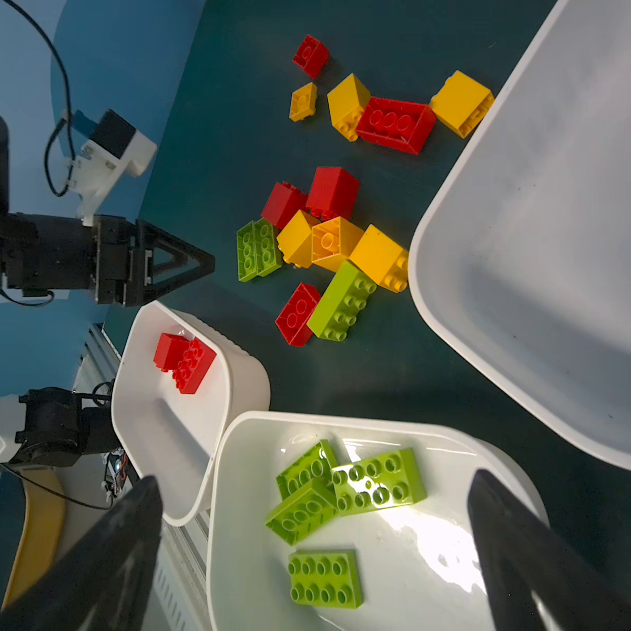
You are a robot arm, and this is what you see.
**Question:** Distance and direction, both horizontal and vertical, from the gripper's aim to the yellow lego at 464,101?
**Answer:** right 12.2cm, then up 8.6cm

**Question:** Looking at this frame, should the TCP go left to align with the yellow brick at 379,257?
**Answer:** no

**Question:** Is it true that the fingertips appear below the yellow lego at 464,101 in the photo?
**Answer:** yes

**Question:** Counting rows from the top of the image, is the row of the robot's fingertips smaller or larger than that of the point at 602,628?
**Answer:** smaller

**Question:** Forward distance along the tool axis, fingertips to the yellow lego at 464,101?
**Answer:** 23.8cm

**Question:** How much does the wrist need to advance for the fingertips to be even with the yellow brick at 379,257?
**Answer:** 19.2cm

